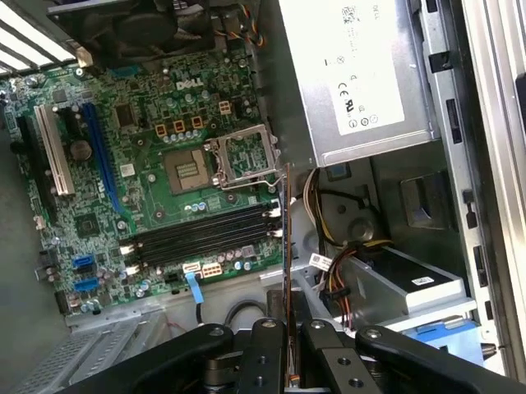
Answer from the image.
Prompt: Tell me the distance from the camera to the processor chip at (x=185, y=166).
Response: 13.0 in

Prompt: I'm wondering whether the processor chip at (x=185, y=166) is less wide than 0.7 in. Yes or no?
Response: no

